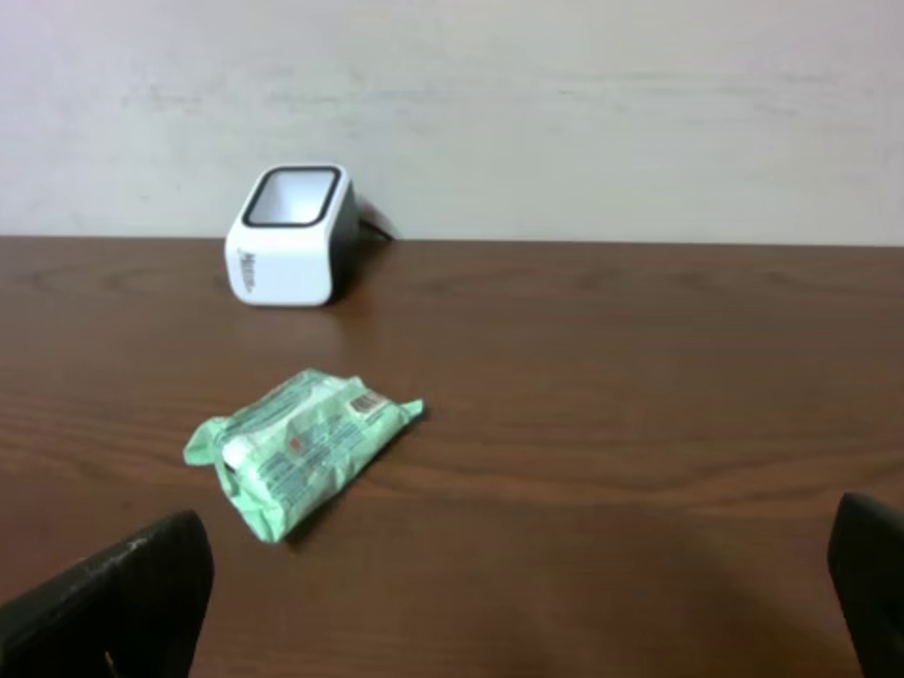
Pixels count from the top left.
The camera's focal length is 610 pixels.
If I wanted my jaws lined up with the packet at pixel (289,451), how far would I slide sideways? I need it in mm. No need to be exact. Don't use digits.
Left by one hundred ten millimetres
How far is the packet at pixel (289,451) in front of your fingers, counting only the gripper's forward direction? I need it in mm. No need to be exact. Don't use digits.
One hundred eighty-two millimetres
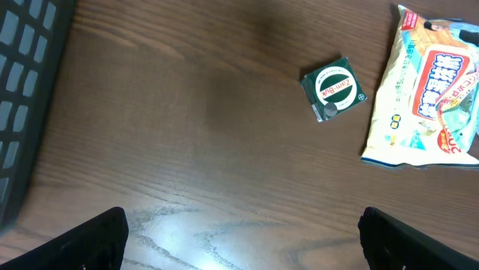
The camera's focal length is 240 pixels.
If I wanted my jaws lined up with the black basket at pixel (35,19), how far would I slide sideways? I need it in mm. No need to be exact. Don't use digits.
Left by one hundred ninety-five millimetres
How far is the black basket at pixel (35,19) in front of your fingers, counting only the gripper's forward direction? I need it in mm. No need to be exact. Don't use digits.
One hundred eighty-two millimetres
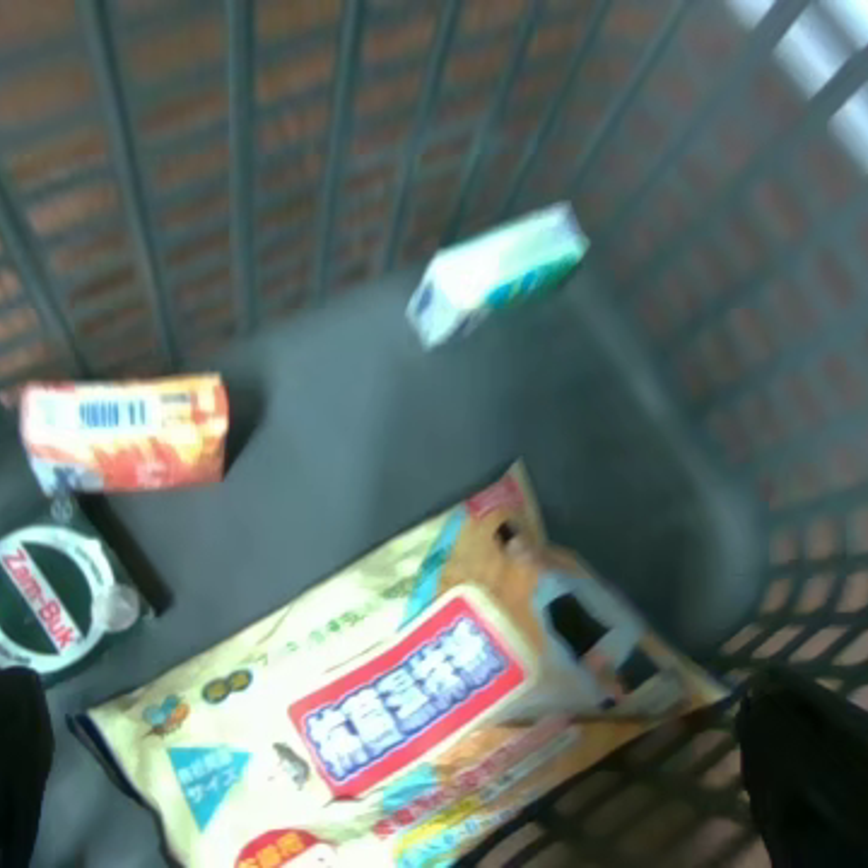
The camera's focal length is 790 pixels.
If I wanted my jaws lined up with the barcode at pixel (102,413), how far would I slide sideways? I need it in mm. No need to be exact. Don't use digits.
Left by one hundred six millimetres
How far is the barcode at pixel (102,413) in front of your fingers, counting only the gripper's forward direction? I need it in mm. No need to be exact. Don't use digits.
One hundred ninety-three millimetres
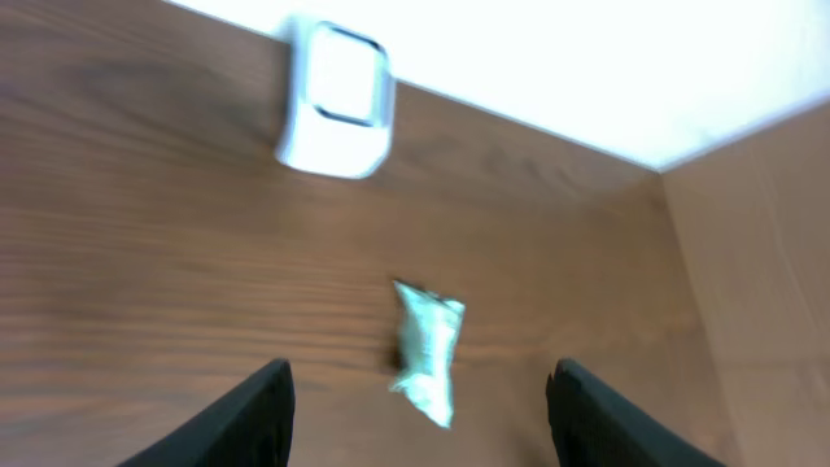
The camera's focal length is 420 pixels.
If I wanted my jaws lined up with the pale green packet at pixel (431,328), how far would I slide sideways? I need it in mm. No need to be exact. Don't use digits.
Right by thirteen millimetres
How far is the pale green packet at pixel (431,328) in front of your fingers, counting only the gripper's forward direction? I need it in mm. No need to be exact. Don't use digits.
Two hundred fifty-eight millimetres
